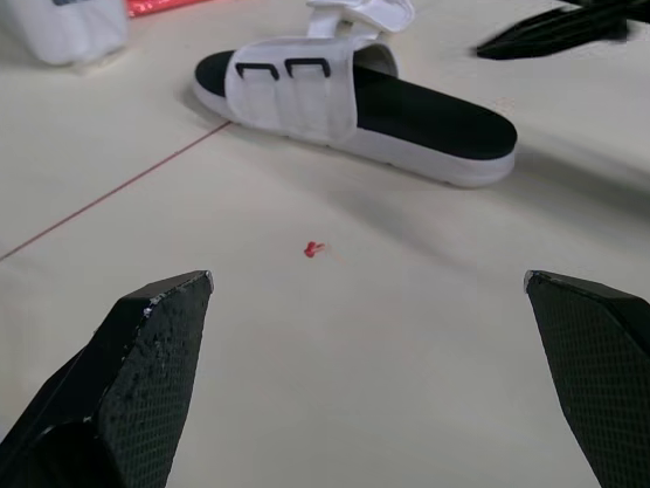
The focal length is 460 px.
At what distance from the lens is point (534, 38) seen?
23.5 centimetres

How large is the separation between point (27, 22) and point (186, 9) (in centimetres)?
17.5

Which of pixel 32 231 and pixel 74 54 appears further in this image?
pixel 74 54

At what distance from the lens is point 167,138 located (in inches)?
12.45

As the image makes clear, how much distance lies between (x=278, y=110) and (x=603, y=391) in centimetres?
26.8

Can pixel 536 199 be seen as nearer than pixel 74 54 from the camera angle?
Yes

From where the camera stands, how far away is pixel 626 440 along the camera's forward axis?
68 millimetres

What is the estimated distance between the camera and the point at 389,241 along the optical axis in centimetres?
25.9

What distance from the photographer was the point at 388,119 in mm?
304

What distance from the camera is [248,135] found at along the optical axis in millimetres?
320

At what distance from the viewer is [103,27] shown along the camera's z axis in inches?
14.92

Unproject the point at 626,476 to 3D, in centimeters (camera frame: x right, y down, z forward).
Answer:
(4.6, 3.5, 6.8)

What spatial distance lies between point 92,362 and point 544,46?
25.6 centimetres

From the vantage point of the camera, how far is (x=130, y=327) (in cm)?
6.7

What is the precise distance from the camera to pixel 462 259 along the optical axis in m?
0.251

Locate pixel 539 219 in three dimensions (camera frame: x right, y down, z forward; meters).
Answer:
(0.130, -0.015, 0.275)

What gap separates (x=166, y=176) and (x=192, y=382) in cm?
22.3

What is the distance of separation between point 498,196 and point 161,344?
10.21 inches

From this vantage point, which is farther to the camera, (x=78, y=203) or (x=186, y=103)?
(x=186, y=103)

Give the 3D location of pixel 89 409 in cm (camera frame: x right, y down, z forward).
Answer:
(-2.9, 2.0, 5.6)

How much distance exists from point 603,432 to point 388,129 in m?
0.248
